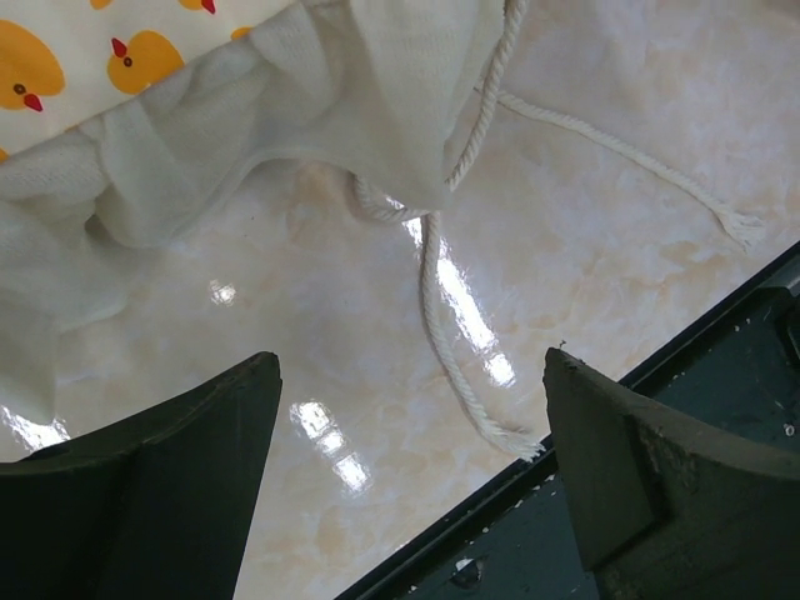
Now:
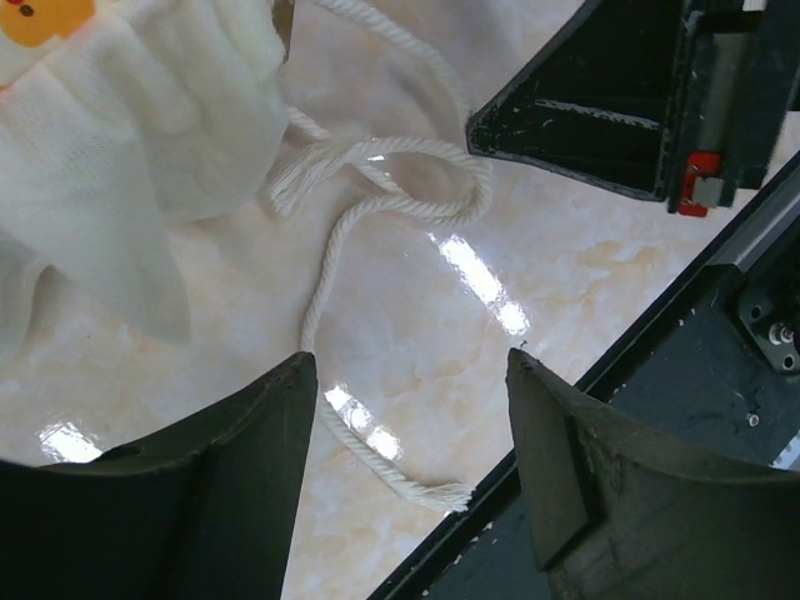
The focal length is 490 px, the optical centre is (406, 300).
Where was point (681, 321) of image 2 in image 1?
[737, 327]
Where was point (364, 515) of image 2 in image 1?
[446, 441]
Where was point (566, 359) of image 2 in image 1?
[639, 338]
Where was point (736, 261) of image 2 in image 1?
[789, 285]
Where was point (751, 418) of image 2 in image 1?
[788, 428]
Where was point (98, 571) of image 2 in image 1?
on the gripper
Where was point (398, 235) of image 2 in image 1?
[521, 194]
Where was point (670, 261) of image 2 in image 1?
[734, 273]
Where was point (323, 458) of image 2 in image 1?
[422, 377]
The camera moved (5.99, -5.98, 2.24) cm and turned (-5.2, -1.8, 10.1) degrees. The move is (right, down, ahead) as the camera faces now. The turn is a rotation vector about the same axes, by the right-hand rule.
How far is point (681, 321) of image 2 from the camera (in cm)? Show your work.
Match in image 1: (737, 327)
Lens distortion: small
With the camera's turn undone = (737, 327) rotated by (5.2, 1.8, -10.1) degrees = (757, 221)
Disparity in y = 221 − 321 = -100 px
Pixels from centre = 221 − 300 = -79 px
Depth = (focal length × move down − pixels from centre × move ahead) ÷ disparity = (490 × (-5.98) − (-79) × 2.24) ÷ (-100) = (-2930.2 − (-176.96)) ÷ (-100) = -2753.24 ÷ (-100) = 27.5 cm
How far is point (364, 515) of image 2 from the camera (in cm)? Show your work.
Match in image 1: (446, 441)
Lens distortion: small
With the camera's turn undone = (446, 441) rotated by (5.2, 1.8, -10.1) degrees = (480, 384)
Disparity in y = 384 − 515 = -131 px
Pixels from centre = 384 − 300 = 84 px
Depth = (focal length × move down − pixels from centre × move ahead) ÷ disparity = (490 × (-5.98) − 84 × 2.24) ÷ (-131) = (-2930.2 − 188.16) ÷ (-131) = -3118.36 ÷ (-131) = 23.8 cm
